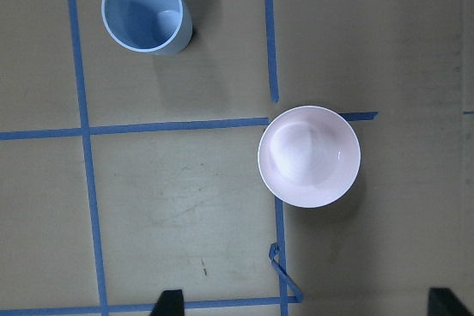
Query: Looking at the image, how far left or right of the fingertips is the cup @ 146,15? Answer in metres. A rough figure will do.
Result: left by 0.17 metres
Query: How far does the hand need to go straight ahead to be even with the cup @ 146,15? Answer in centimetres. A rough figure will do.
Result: 33 centimetres
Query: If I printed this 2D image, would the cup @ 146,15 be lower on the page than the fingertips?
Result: no
